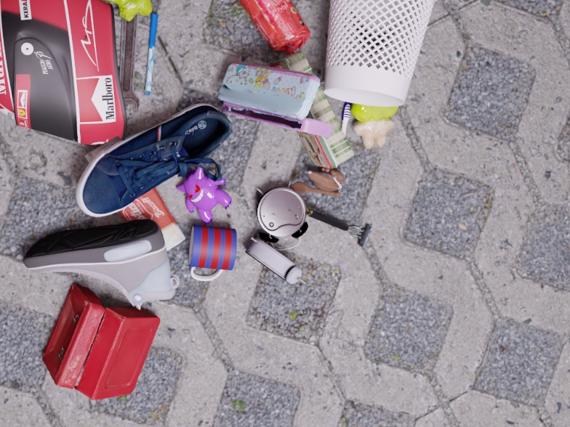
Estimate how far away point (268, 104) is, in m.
1.052
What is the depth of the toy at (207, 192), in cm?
118.3
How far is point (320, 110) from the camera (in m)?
1.131
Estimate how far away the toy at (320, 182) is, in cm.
119.2
